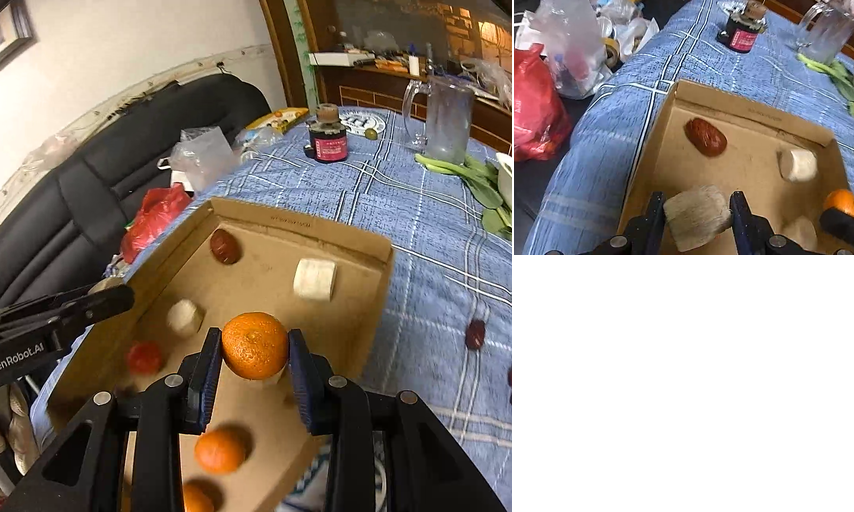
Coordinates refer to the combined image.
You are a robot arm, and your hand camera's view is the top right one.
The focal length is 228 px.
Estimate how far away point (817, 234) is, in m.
0.200
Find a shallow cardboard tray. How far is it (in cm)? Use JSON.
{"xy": [751, 111], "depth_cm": 23.9}
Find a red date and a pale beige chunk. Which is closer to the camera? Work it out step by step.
Red date: at (705, 138), depth ≈ 20.7 cm
Pale beige chunk: at (697, 217), depth ≈ 10.6 cm
Depths: 10.6 < 20.7
Answer: pale beige chunk
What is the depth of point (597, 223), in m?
0.150
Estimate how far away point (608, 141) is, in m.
0.194
